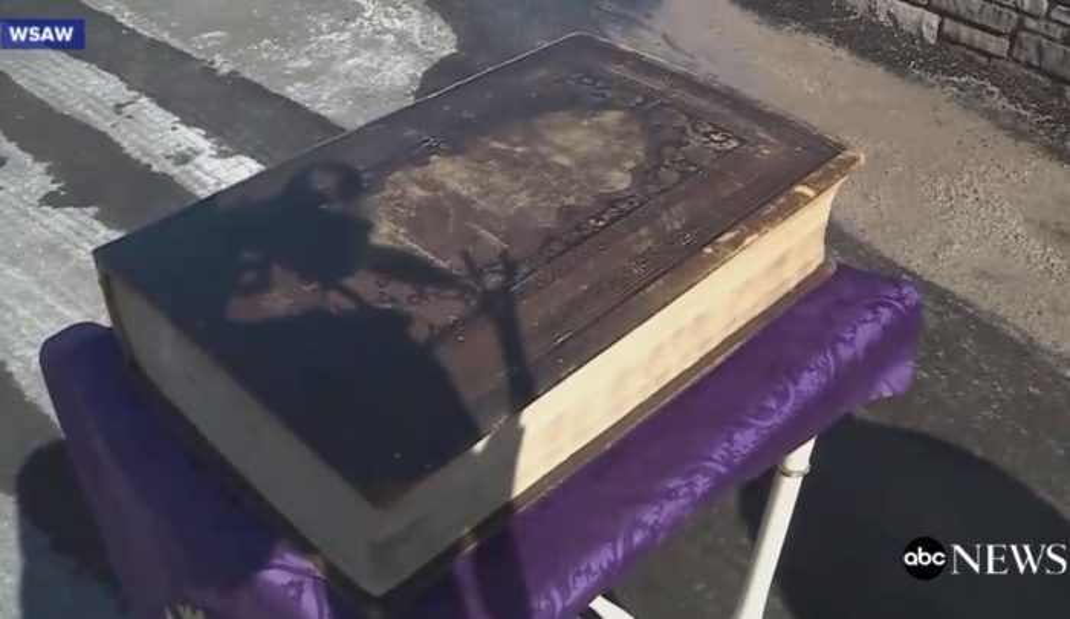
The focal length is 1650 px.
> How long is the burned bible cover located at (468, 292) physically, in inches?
11.8
